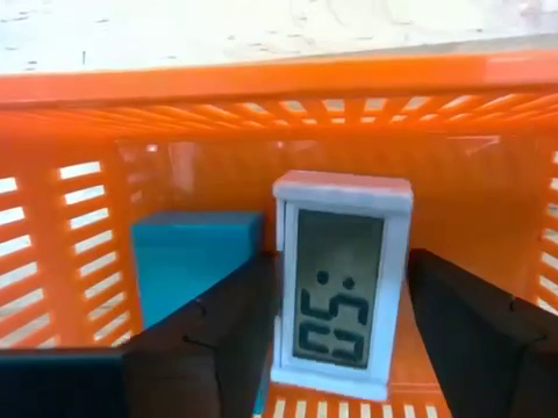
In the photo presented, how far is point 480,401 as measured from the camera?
0.220 feet

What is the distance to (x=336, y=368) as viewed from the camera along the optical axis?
11.1 centimetres

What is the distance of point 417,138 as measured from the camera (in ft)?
0.345

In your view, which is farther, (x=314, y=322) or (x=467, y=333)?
(x=314, y=322)

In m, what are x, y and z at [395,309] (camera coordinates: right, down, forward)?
(0.033, 0.028, 0.103)

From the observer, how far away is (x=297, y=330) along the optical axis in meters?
0.111

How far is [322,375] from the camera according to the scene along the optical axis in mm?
111

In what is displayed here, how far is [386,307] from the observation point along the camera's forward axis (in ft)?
0.339

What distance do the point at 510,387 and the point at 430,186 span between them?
0.206ft

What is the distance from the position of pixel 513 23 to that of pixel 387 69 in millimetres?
72

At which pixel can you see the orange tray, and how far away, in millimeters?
(50, 221), 103 millimeters

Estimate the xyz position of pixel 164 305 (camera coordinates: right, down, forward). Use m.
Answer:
(-0.033, 0.029, 0.115)

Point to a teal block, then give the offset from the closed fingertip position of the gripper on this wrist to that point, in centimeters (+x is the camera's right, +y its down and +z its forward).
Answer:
(194,262), offset (-4.5, -0.3, 0.2)

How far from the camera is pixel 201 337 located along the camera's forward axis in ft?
0.205

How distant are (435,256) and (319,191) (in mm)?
35

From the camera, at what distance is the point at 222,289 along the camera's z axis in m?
0.080

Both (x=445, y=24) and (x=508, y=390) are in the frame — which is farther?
(x=445, y=24)

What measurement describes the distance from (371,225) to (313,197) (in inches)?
0.66
